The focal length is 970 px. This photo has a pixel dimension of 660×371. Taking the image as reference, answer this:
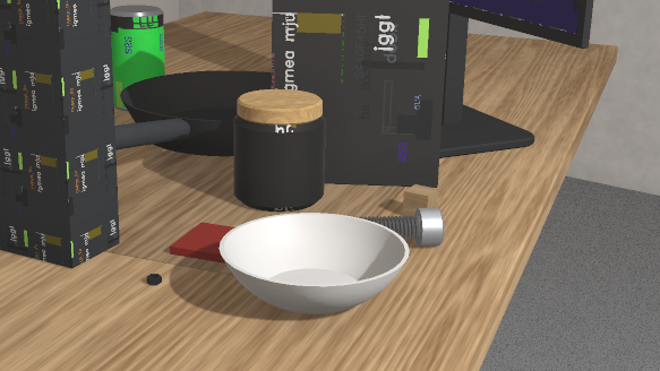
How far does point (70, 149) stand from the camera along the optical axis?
2.319 ft

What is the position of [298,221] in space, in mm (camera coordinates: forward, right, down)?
(750, -25, 28)

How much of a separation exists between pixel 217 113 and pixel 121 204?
0.314 m

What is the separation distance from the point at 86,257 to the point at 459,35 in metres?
0.527

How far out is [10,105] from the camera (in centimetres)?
71.4

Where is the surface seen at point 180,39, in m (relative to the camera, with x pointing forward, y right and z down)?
(1.639, -0.255, -0.250)

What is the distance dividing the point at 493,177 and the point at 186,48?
74.4 centimetres

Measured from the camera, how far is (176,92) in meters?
1.168

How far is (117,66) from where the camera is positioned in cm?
116.0

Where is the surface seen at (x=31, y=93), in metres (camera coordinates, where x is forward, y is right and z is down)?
(0.701, -0.218, -0.067)

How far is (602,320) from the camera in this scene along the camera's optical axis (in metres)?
2.326

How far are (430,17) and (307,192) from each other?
0.197 m

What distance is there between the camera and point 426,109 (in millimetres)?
910

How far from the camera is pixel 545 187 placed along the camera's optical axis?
3.110 ft

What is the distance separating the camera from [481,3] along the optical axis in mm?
1002

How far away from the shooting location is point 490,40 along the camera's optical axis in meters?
1.699
